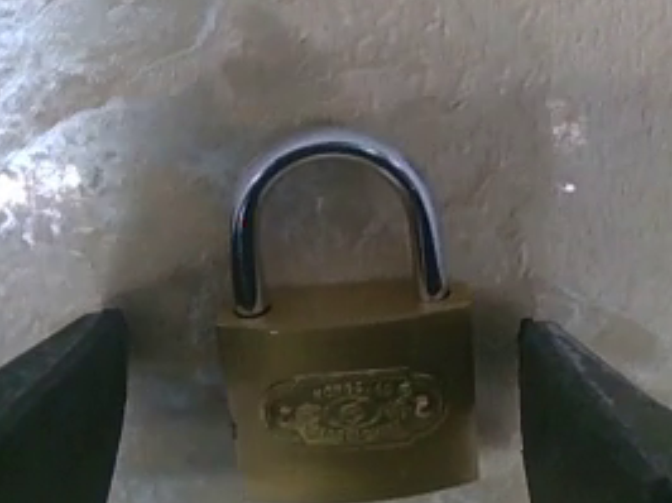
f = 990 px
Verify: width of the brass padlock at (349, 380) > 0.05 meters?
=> no
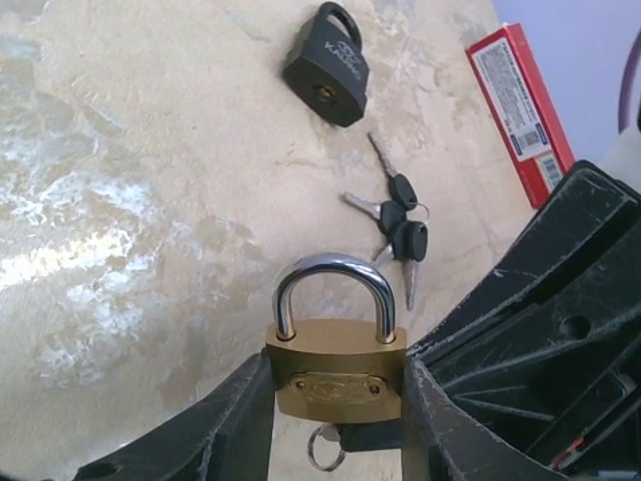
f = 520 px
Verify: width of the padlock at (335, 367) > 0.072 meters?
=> no
